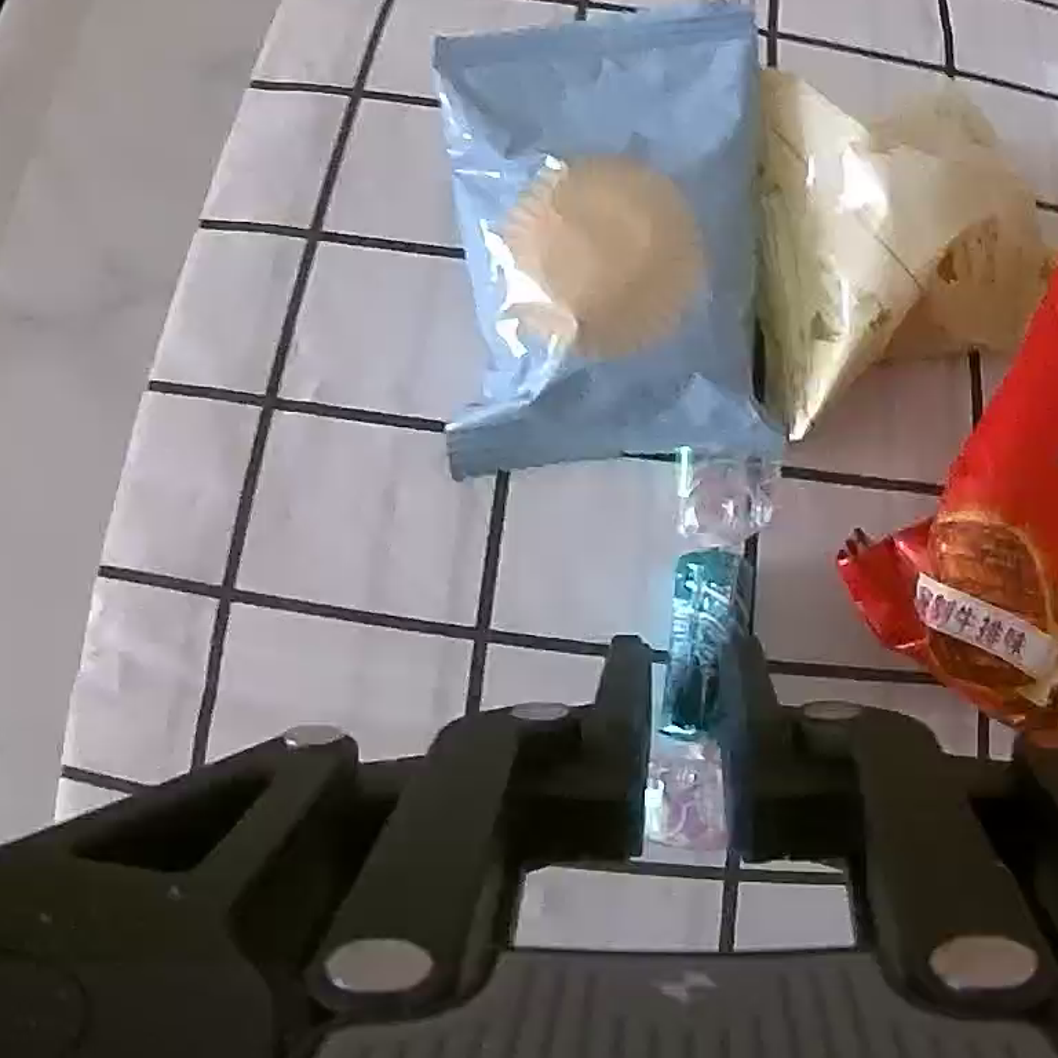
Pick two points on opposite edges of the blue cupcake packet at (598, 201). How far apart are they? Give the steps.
Actual size ≈ 8.1 cm
Edge pixels: (586, 20), (615, 453)
Apparent size = √((615 - 586)² + (453 - 20)²) = 434 px
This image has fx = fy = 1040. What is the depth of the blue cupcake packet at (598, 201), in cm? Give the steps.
Depth = focal length × actual size / apparent size = 1040 × 8.1 / 434 = 19.4 cm
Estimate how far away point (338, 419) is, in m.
0.19
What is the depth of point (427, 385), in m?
0.19
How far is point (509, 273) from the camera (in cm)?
18.1
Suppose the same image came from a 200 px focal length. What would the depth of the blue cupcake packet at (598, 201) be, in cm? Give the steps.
Depth = focal length × actual size / apparent size = 200 × 8.1 / 434 = 3.7 cm
